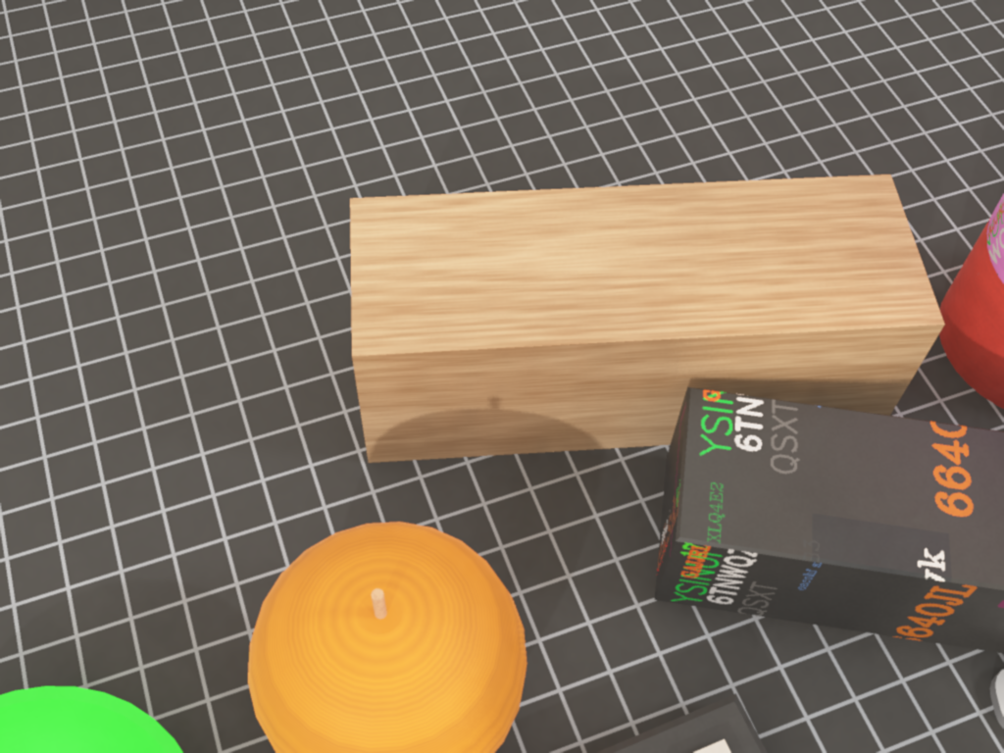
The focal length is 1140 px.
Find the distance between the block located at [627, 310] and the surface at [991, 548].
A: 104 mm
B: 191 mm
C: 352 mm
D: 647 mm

A: 104 mm

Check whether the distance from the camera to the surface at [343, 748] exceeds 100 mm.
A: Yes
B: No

A: Yes

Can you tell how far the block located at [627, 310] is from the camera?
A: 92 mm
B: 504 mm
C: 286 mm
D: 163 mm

C: 286 mm

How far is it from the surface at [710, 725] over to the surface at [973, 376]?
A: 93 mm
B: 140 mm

B: 140 mm

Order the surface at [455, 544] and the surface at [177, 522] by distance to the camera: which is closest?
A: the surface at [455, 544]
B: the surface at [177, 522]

A: the surface at [455, 544]

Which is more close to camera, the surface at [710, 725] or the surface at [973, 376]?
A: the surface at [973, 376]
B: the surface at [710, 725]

B: the surface at [710, 725]

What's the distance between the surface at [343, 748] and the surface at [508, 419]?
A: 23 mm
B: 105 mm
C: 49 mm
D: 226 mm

B: 105 mm

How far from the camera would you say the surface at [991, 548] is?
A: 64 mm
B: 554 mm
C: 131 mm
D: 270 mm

D: 270 mm

